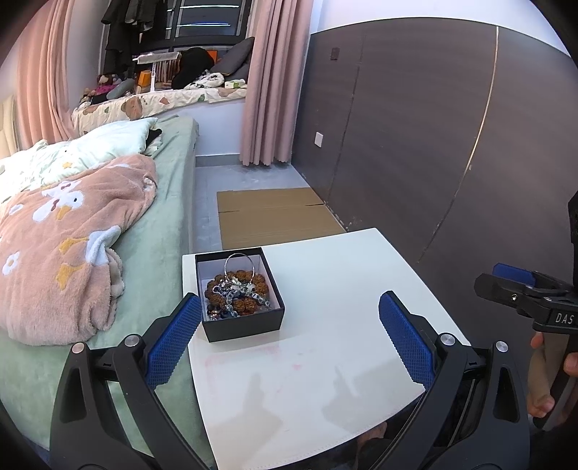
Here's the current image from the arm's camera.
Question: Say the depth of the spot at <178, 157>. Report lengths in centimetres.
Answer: 75 centimetres.

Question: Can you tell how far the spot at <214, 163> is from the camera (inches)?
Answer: 69 inches.

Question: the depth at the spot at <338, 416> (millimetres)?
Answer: 204 millimetres.

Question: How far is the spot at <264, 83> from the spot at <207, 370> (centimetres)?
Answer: 166 centimetres.

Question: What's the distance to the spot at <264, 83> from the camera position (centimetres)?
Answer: 133 centimetres.

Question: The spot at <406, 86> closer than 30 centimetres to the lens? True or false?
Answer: False.

